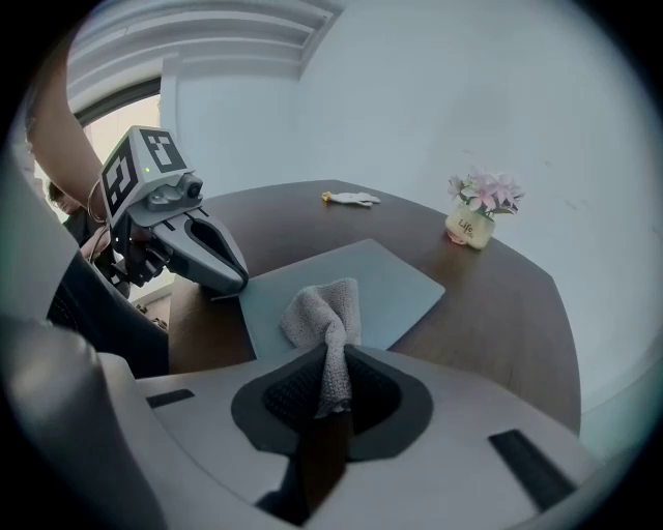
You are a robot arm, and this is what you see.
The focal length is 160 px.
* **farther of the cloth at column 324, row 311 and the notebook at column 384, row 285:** The notebook.
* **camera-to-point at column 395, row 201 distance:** 0.592 meters.
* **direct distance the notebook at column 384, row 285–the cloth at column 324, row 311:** 0.096 meters.
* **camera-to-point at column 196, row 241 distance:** 0.125 meters.
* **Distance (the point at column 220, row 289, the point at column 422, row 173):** 0.767 meters.
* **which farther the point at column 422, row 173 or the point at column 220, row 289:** The point at column 422, row 173.
